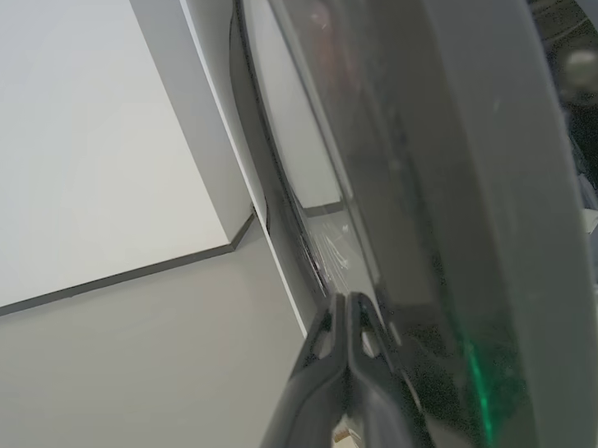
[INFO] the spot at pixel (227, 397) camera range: 82.6 centimeters
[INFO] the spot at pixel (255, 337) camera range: 99.8 centimeters
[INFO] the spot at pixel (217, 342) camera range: 102.9 centimeters
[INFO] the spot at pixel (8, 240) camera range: 151.1 centimeters
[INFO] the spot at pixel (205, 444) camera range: 72.4 centimeters
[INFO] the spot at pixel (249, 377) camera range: 86.1 centimeters
